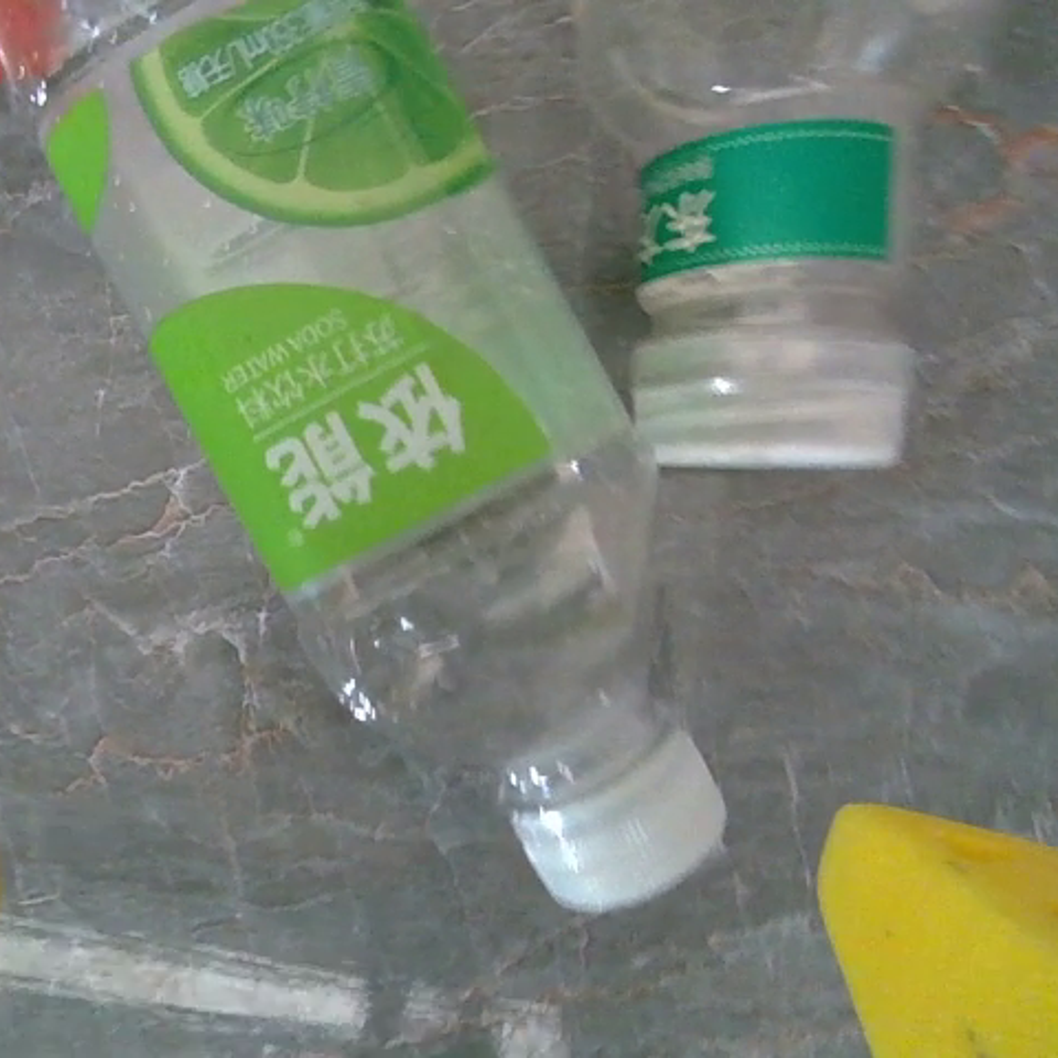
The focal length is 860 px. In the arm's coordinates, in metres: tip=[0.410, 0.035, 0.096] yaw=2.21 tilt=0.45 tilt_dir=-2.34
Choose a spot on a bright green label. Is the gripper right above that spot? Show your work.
Bright green label: at (351, 419)
Spot straight below the gripper: (424, 760)
Offset right in the picture ≈ -0.009 m
Offset up in the picture ≈ 0.048 m
Picture right, in the arm's axes = (cos(yaw), sin(yaw)) = (cos(2.21), sin(2.21)) = (-0.597, 0.803)
Picture up, in the arm's axes = (-sin(yaw), cos(yaw)) = (-0.803, -0.597)
Move = offset right · picture right + offset up · picture up = -0.009 · (-0.597, 0.803) + 0.048 · (-0.803, -0.597) = (-0.033, -0.036) m
Target = tip + move = (0.410, 0.035) + (-0.033, -0.036) = (0.377, -0.001) m
Distance to move = √((-0.033)² + (-0.036)²) = 0.049 m
Lined up (within 0.02 m)? 0.049 ≥ 0.02, so no
